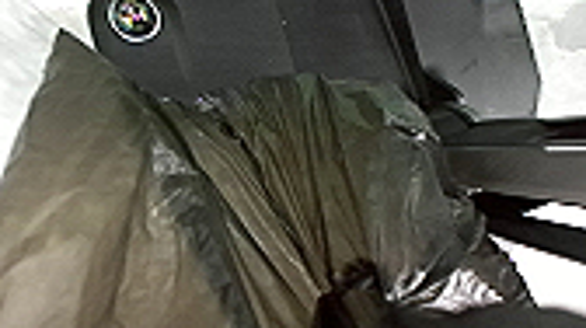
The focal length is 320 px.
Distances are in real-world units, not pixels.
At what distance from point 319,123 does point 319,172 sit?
0.024m

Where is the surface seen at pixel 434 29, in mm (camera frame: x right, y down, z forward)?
(227, -217, 509)

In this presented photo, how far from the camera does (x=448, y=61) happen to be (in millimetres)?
517

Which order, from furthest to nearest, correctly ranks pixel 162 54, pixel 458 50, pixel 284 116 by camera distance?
pixel 458 50
pixel 162 54
pixel 284 116

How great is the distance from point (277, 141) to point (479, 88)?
0.519m

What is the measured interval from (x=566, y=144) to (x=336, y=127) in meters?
0.174

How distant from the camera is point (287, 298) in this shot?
0.388 feet

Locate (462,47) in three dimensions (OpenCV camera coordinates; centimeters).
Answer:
(28.0, -19.4, 52.5)

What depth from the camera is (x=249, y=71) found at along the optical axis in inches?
16.71

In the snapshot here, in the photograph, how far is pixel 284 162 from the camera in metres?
0.140

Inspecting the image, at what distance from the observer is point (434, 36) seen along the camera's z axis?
509 mm

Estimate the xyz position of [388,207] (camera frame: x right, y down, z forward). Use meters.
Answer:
(0.036, 0.016, 0.120)

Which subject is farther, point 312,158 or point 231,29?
point 231,29

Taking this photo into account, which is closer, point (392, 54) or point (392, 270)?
point (392, 270)

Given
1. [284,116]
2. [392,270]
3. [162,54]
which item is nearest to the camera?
[392,270]

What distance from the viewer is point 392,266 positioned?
0.116 m

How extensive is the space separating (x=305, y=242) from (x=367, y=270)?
2.6 cm

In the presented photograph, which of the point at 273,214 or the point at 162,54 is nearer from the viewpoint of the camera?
the point at 273,214

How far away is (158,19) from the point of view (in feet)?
1.285

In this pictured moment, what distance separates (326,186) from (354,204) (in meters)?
0.014

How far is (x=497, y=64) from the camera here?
547 mm

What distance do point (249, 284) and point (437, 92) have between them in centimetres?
48.9

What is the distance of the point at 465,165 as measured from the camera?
0.827 feet
